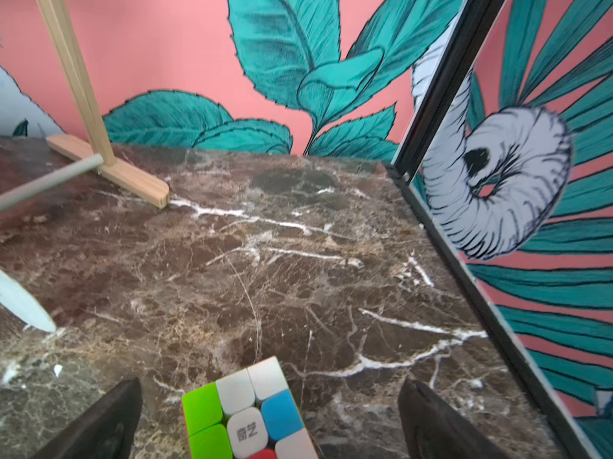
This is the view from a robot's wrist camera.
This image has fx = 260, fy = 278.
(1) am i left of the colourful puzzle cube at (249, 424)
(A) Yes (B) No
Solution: B
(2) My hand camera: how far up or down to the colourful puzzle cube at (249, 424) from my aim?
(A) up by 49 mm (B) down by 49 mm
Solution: B
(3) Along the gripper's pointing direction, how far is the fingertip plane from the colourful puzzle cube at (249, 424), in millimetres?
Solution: 18 mm.
